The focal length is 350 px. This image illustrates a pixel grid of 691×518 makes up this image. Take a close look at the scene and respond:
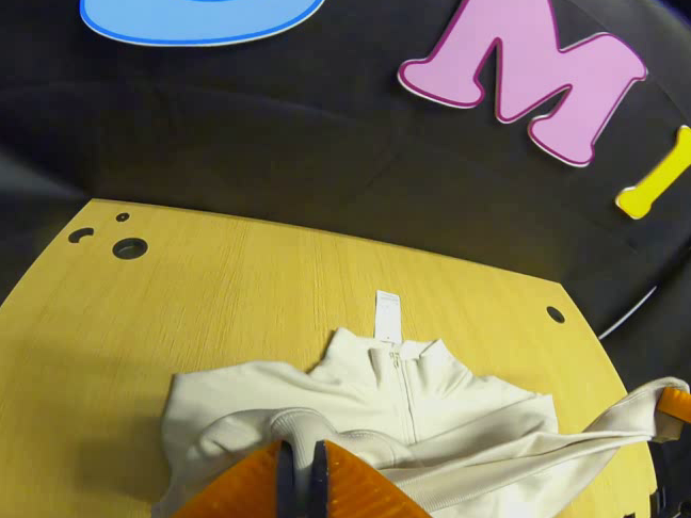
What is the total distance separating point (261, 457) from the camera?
0.103m

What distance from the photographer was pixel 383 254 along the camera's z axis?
62.6 centimetres

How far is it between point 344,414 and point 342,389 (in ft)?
0.106

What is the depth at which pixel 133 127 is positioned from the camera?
1.268 ft

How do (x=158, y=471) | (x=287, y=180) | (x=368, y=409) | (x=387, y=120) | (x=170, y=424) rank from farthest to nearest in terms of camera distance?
(x=287, y=180), (x=387, y=120), (x=368, y=409), (x=170, y=424), (x=158, y=471)

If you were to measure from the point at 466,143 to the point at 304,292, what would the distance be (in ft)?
1.089

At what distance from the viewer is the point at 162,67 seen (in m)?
0.306

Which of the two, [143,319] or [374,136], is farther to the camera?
[374,136]

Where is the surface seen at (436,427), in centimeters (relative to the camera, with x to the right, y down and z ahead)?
(11.4, 21.9, 34.6)

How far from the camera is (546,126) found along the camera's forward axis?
0.377 meters

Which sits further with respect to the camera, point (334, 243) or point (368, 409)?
point (334, 243)

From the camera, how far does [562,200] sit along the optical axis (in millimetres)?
508

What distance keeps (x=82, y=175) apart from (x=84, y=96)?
0.186 meters

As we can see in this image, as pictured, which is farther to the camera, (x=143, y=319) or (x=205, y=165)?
(x=205, y=165)

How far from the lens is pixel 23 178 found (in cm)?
37.3

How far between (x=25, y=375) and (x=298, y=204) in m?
0.494

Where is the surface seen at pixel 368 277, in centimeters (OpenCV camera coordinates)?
(3.8, 3.4, 55.4)

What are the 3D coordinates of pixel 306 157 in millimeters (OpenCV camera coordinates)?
(-52, -167, 468)

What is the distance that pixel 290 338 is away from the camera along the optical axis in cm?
40.5

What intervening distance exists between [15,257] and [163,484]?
1.503ft

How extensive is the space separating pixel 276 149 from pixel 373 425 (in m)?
0.420

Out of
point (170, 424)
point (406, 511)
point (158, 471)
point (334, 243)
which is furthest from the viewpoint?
point (334, 243)

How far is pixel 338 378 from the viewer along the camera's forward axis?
1.189 ft
